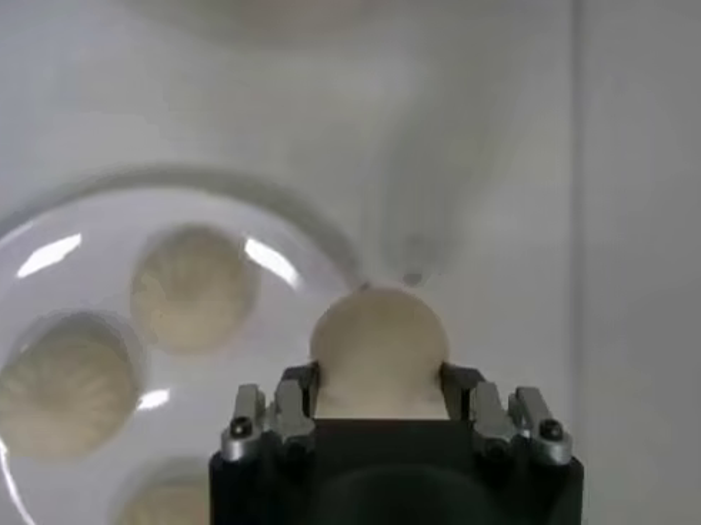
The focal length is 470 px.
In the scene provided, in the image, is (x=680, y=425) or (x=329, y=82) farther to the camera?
(x=329, y=82)

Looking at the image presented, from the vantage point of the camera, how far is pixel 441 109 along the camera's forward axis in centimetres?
43.8

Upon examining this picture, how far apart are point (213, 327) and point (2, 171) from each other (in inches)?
7.57

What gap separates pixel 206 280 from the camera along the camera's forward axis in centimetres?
36.5

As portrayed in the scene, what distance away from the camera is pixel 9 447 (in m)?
0.33

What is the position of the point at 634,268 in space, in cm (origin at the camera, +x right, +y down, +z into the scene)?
(23.5, 0.5, 38.6)

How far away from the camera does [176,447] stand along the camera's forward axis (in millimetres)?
358

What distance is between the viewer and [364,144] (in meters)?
0.42

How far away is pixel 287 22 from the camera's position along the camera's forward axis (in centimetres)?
40.2

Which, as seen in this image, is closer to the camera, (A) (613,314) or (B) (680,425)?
(B) (680,425)

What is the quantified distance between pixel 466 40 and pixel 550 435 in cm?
40.5

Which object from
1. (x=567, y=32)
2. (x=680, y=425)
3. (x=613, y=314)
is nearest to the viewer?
(x=680, y=425)

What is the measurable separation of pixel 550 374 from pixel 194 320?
1.067 ft

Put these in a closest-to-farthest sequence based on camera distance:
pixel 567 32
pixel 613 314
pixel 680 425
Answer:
1. pixel 680 425
2. pixel 613 314
3. pixel 567 32

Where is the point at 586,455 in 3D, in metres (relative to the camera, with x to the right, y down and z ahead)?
(0.218, 0.179, 0.429)

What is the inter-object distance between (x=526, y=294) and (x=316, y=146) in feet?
0.78

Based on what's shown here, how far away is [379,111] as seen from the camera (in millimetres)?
423

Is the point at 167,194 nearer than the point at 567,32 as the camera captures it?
Yes

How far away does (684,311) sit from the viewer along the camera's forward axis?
33.8cm

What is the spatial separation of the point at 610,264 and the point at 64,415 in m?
0.46

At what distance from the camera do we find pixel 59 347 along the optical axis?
0.34 metres

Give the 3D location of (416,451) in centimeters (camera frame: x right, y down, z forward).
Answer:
(2.1, 6.0, 15.0)

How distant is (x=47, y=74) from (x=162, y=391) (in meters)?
0.26
